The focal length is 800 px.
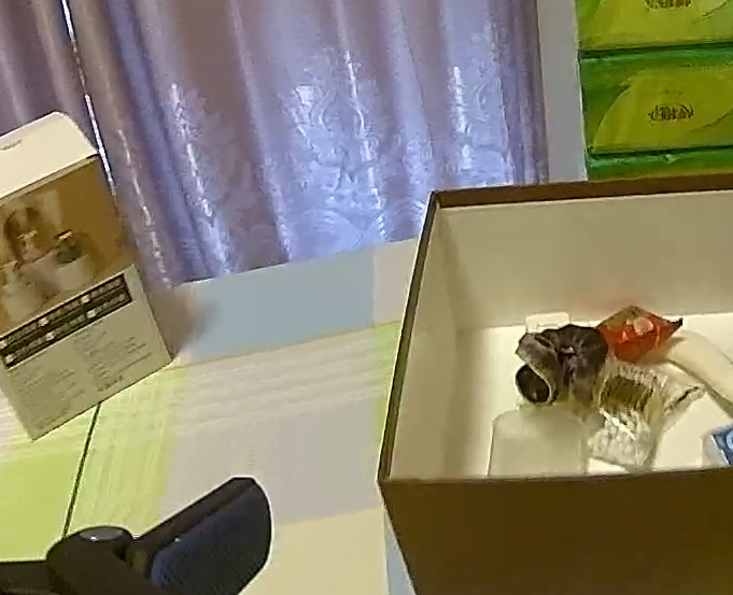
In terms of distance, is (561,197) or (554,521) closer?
(554,521)

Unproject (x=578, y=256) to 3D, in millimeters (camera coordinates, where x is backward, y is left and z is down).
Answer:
(-542, -146, -29)

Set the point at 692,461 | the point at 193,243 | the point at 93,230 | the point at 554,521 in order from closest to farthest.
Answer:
the point at 554,521, the point at 692,461, the point at 93,230, the point at 193,243

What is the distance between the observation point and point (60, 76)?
138.8 centimetres

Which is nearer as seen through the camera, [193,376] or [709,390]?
[709,390]

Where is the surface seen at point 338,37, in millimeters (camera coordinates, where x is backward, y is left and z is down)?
(-1425, 63, -473)

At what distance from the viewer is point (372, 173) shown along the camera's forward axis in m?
1.592

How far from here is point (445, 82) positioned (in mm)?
1471

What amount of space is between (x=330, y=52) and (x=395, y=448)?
1194 millimetres

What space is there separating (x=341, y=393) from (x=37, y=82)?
1.127 meters

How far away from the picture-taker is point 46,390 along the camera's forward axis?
22.79 inches

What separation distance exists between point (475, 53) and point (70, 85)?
760mm

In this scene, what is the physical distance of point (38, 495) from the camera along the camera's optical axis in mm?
544

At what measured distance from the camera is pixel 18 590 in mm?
89

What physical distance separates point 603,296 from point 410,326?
191 millimetres

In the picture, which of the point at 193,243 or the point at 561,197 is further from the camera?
the point at 193,243

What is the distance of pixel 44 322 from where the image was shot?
55.6cm

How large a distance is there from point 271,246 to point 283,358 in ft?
3.563

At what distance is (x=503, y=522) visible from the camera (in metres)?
0.343

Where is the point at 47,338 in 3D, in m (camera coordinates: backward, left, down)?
(-0.563, 0.238, 0.029)

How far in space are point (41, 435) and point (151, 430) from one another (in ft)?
0.324

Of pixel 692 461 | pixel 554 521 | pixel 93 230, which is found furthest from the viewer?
pixel 93 230

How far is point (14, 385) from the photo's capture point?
22.12 inches
